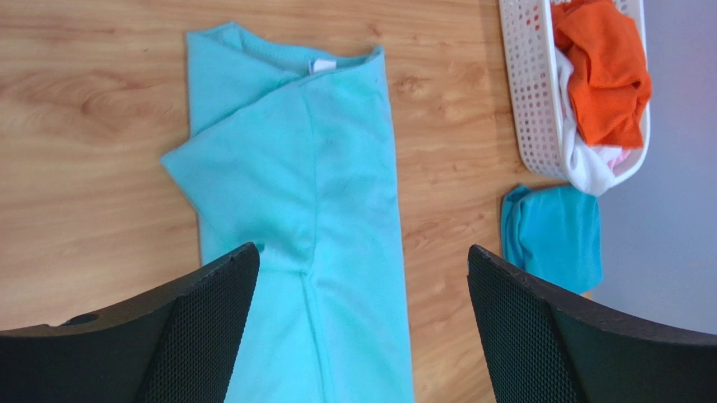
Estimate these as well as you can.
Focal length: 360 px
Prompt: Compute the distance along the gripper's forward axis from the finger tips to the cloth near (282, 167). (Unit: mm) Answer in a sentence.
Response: Ignoring sideways offset, the cloth near (282, 167) is ahead of the fingertips along the gripper's axis by 174 mm.

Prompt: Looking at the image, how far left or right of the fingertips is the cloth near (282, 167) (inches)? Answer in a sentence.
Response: Measured left/right from the fingertips, the cloth near (282, 167) sits 3.1 in left.

